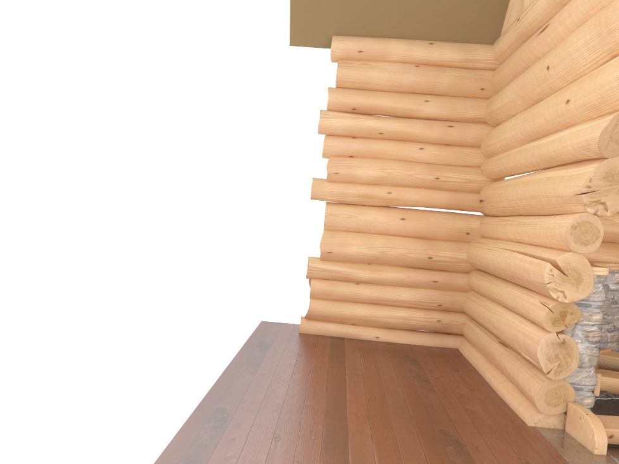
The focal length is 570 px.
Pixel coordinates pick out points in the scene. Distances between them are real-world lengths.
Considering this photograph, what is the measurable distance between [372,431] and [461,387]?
6.16 ft

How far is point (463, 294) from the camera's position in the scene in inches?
324

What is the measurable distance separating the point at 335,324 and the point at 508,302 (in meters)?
2.88

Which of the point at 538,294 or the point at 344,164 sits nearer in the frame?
the point at 538,294

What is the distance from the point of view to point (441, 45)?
317 inches

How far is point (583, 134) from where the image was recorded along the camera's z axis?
4.62 m

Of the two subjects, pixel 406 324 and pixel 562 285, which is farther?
pixel 406 324

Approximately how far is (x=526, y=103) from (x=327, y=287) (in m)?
3.69

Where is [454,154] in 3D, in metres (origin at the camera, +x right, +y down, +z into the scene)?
(2.09, -1.12, 8.13)

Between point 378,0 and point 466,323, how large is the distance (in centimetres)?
473

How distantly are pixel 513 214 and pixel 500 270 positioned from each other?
886 millimetres

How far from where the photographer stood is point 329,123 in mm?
8127

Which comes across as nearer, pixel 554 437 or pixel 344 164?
pixel 554 437

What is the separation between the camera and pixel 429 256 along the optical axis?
8115 millimetres

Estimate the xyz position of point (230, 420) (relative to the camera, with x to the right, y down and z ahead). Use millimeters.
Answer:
(-653, 1570, 4698)

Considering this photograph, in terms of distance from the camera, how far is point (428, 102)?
805 cm

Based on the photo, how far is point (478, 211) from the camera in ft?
27.0

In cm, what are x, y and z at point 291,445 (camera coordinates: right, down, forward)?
(-14, 163, 431)

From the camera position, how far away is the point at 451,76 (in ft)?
26.3

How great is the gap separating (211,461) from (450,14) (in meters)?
6.61

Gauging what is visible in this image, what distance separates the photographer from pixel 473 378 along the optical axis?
21.7 ft

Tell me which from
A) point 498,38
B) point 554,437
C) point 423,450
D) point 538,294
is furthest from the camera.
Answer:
point 498,38

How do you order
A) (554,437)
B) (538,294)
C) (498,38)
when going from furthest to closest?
(498,38), (538,294), (554,437)
